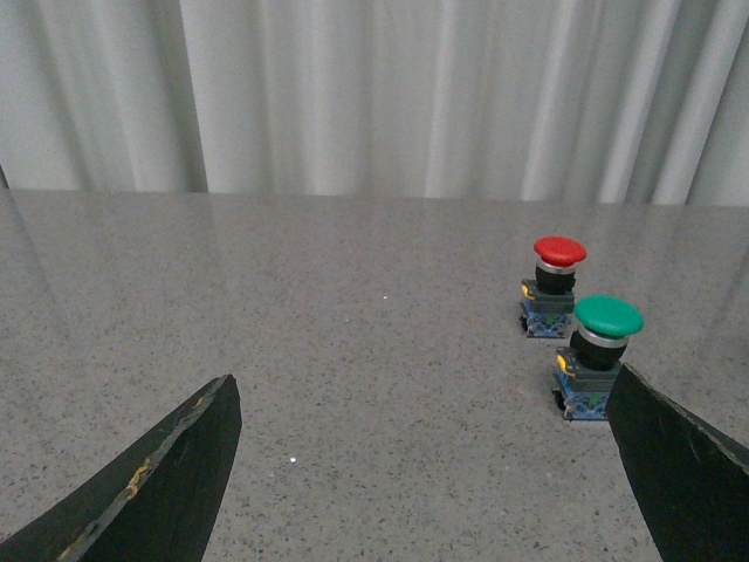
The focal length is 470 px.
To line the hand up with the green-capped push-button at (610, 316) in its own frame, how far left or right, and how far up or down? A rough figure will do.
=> right 13 cm, down 8 cm
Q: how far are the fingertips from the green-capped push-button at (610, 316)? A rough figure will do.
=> about 21 cm
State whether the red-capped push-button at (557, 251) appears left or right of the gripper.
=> right
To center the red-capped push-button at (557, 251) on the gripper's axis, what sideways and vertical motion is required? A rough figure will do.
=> right 13 cm, down 8 cm
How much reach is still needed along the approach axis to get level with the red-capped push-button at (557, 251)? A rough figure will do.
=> about 23 cm
